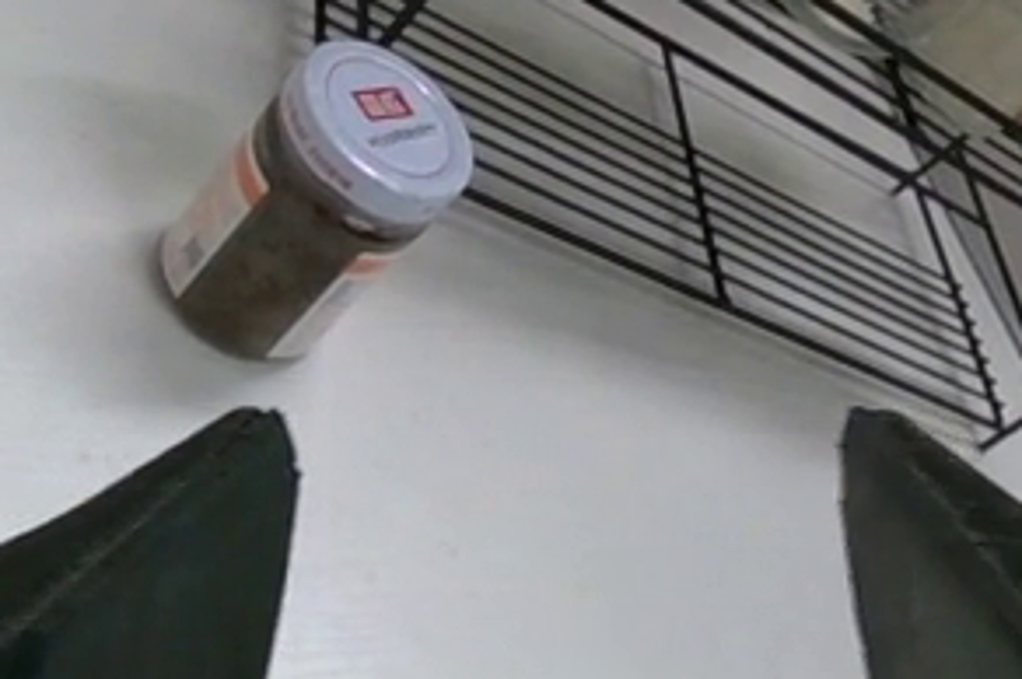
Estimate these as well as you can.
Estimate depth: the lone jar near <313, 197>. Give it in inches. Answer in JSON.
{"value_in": 15.4}
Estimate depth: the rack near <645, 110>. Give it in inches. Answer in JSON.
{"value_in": 28.1}
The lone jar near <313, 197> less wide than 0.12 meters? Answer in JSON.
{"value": true}
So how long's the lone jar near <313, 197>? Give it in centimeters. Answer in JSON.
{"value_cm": 10.8}
